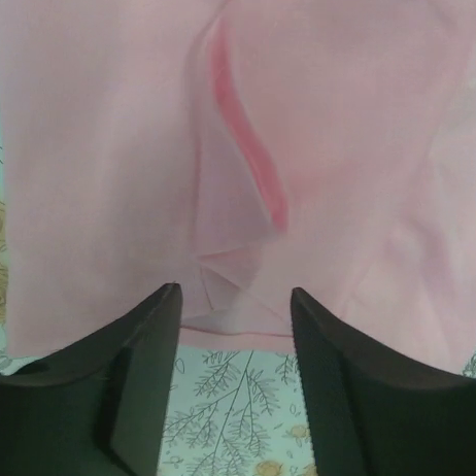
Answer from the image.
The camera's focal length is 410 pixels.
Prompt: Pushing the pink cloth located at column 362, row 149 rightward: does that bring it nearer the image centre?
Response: no

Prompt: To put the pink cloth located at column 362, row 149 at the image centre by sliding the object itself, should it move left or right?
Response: left

